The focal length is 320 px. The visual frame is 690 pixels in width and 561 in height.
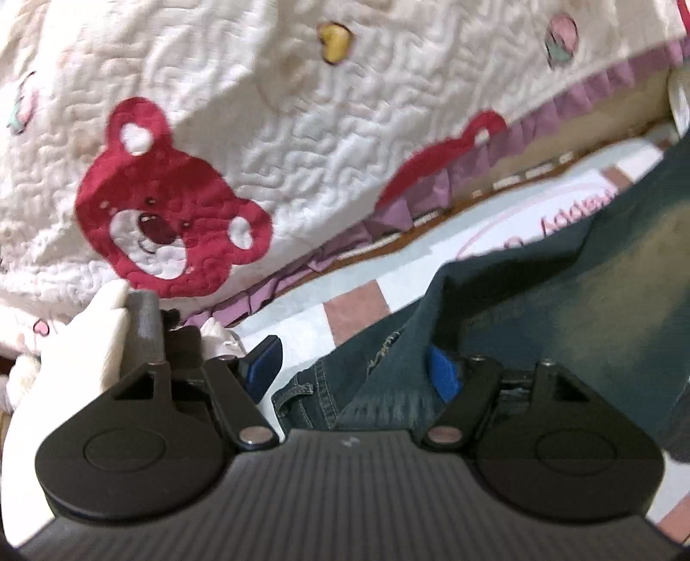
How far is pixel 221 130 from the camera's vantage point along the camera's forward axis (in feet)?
0.890

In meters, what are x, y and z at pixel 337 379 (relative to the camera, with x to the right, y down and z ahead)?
(-0.009, 0.098, 0.273)

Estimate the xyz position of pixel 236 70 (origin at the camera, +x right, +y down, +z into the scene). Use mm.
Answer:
(-98, -175, 234)

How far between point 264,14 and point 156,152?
0.551 ft

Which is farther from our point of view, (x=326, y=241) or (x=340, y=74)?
(x=326, y=241)

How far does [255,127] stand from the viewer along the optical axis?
0.281 m

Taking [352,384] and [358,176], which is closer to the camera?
[352,384]

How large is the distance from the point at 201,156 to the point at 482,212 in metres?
0.336

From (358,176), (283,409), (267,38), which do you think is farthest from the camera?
(358,176)

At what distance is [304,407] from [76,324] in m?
0.208

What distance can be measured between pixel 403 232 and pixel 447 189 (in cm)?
7.9

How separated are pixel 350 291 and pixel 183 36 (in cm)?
32.6

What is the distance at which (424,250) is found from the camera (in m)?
0.377

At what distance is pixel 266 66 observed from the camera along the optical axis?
0.787 feet

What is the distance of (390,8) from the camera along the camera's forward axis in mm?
221

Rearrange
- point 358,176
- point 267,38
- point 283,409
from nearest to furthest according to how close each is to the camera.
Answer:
point 267,38 → point 283,409 → point 358,176

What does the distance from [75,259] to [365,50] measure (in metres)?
0.430

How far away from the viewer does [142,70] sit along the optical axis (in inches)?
8.15

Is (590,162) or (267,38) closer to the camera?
(267,38)

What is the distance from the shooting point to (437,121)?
309mm

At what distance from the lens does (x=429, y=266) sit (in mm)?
361

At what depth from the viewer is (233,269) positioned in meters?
0.380

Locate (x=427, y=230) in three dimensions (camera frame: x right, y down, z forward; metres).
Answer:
(0.100, -0.048, 0.393)
